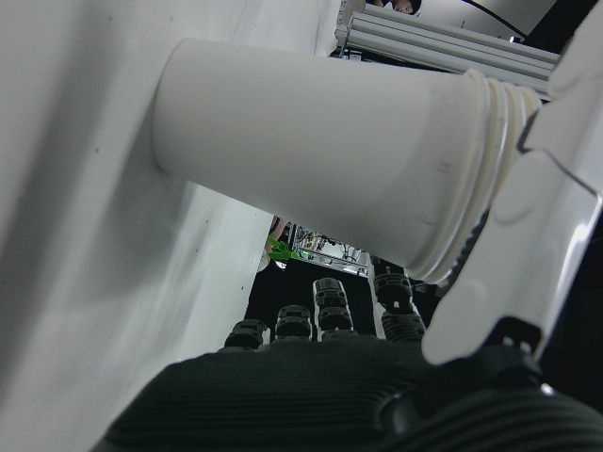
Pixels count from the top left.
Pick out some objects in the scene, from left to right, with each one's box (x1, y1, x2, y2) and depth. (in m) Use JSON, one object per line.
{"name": "white paper cup", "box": [154, 40, 508, 282], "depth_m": 0.138}
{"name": "aluminum profile frame", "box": [335, 5, 559, 99], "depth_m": 0.669}

